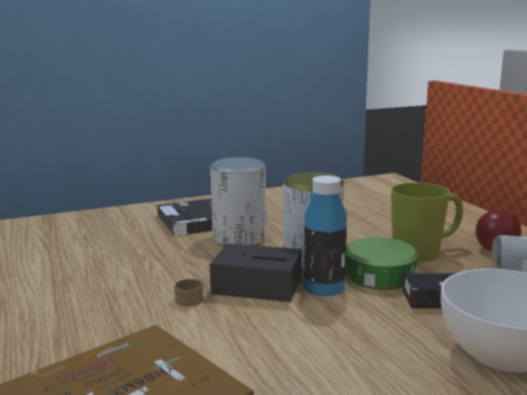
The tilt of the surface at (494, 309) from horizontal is 56 degrees.
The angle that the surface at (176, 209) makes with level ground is 0 degrees.
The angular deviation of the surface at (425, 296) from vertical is 0 degrees.
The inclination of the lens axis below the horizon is 17 degrees.
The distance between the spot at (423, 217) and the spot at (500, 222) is 4 in.
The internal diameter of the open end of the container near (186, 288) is 1 in.
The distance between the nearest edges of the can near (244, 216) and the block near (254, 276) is 3 in.
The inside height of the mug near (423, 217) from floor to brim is 3 in.
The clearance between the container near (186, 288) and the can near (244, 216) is 6 in.
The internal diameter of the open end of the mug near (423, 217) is 3 in.
